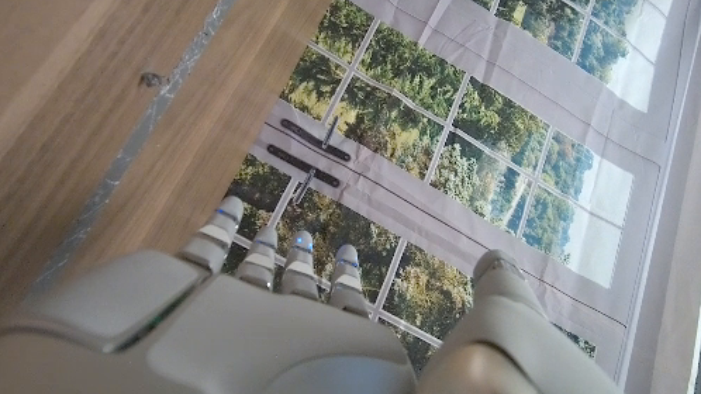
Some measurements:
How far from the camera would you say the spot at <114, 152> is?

195 millimeters, roughly.

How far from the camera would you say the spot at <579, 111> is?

647 millimeters, roughly.

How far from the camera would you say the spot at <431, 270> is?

508 millimeters, roughly.

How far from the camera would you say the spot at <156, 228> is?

297 millimeters, roughly.

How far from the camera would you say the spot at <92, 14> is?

145 millimeters, roughly.

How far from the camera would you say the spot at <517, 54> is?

647 millimeters, roughly.

